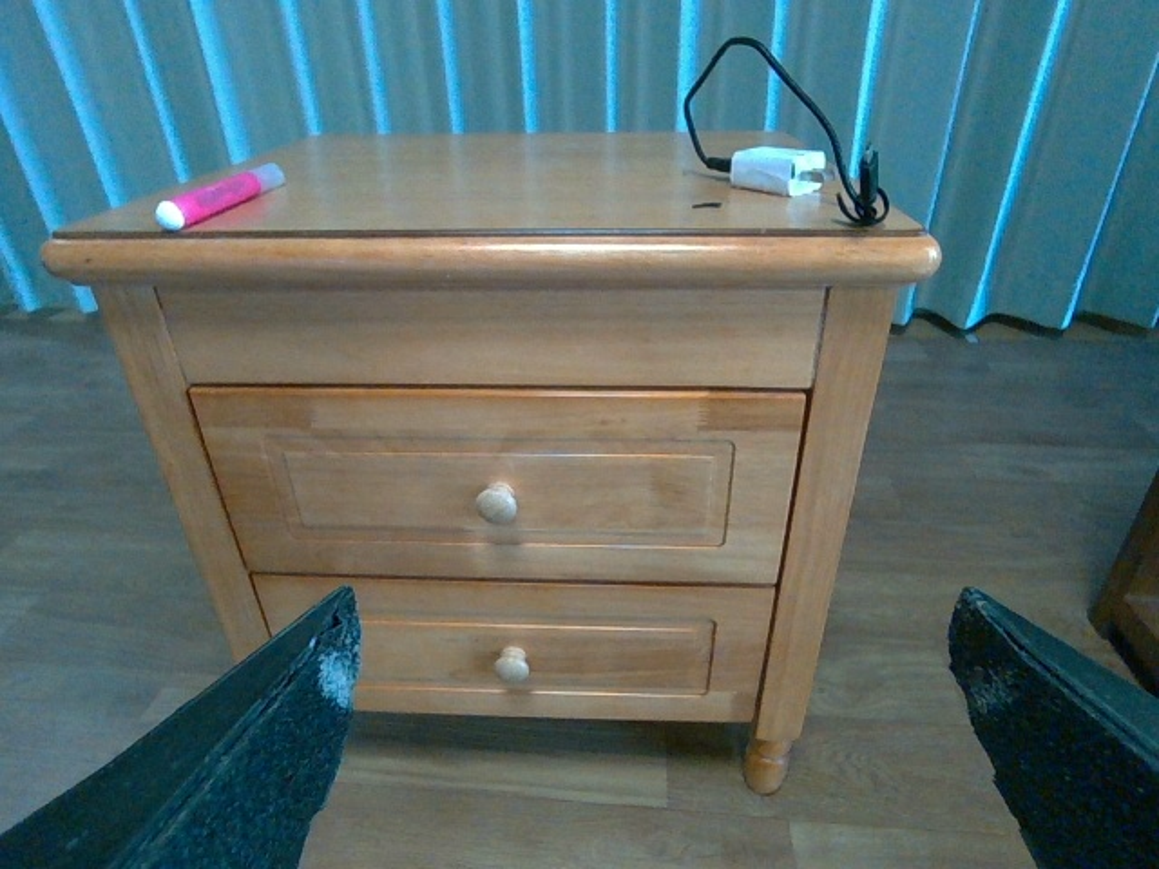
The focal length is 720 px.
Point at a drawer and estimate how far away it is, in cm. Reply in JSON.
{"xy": [649, 487], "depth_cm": 45.5}
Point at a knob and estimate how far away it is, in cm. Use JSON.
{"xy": [497, 506], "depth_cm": 44.9}
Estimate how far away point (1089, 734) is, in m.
0.07
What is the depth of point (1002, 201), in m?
1.35
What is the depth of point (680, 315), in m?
0.39
